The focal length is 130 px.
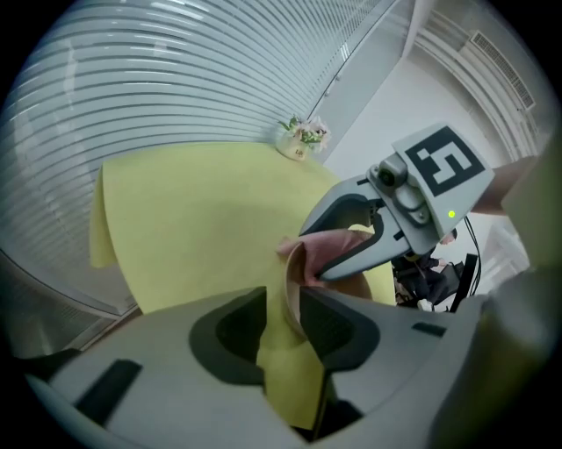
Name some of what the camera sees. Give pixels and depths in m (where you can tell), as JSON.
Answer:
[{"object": "bowl", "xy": [291, 294]}, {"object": "cloth", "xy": [324, 247], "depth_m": 0.143}]

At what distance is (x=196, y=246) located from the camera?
0.436 feet

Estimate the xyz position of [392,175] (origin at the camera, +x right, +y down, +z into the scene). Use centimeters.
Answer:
(11.0, -4.8, 10.5)

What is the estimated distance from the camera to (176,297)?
9.2 centimetres

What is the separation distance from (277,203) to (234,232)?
0.384ft

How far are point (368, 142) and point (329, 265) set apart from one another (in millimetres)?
1742

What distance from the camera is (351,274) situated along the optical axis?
119mm

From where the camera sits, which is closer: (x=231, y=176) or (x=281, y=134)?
(x=231, y=176)

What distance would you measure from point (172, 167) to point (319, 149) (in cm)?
44.3

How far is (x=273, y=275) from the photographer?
156 mm

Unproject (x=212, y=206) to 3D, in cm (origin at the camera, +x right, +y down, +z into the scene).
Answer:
(-10.0, -2.5, 18.0)

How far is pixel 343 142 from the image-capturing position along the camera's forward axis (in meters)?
1.341

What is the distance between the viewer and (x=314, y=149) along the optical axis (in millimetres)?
432

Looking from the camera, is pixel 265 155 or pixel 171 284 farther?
pixel 265 155

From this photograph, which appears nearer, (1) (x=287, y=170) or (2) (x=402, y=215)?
(2) (x=402, y=215)

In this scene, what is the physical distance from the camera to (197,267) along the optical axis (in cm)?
12.0

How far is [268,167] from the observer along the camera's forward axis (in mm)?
343

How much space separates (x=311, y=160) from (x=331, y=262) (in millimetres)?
635
